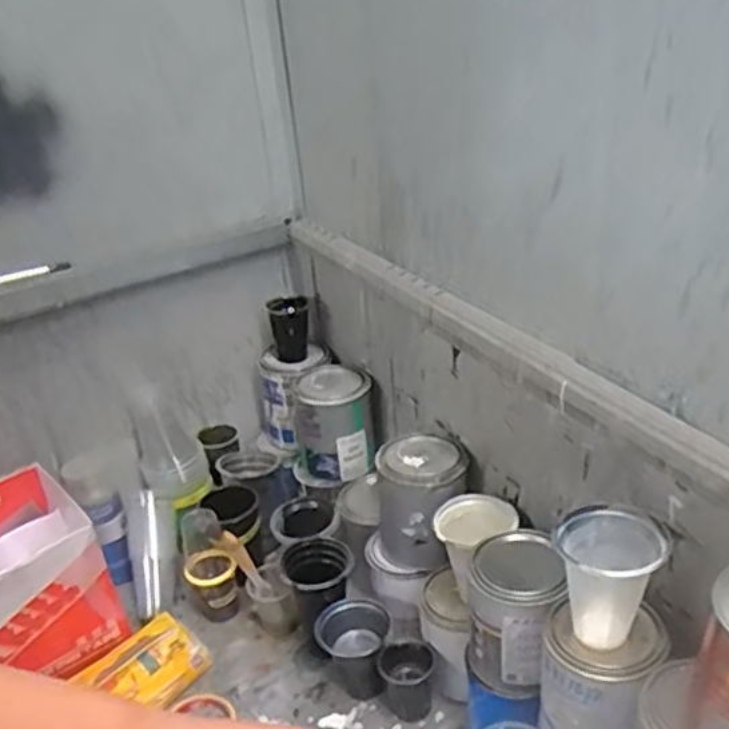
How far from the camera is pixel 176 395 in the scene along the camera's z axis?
1226 mm

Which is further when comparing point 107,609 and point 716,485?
point 107,609

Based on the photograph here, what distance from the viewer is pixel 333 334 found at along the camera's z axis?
1222mm

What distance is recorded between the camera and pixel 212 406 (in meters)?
1.263

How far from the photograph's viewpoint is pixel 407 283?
37.88 inches

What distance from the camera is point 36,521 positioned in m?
1.165

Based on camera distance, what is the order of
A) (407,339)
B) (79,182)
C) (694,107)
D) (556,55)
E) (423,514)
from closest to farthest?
(694,107) < (556,55) < (423,514) < (407,339) < (79,182)

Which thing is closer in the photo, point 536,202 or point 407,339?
point 536,202

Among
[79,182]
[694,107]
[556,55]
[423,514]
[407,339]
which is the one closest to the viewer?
[694,107]

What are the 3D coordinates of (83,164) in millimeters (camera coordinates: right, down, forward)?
(-374, -260, 1142)

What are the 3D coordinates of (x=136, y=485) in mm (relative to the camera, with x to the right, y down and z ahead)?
(-320, 172, 1143)

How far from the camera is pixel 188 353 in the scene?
1208 mm

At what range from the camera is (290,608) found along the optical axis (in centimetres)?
108.6

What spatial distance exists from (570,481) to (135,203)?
2.475 feet

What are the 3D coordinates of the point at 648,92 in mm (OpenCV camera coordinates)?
(198, -186, 601)

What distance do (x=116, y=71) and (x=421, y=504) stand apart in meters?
0.663

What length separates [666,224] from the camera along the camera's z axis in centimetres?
62.2

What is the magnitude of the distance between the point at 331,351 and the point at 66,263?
0.381m

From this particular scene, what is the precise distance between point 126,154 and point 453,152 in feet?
1.688

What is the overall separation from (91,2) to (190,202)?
0.304 meters

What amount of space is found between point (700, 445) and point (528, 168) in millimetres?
292

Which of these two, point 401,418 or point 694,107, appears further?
point 401,418

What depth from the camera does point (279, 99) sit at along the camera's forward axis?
3.629 feet
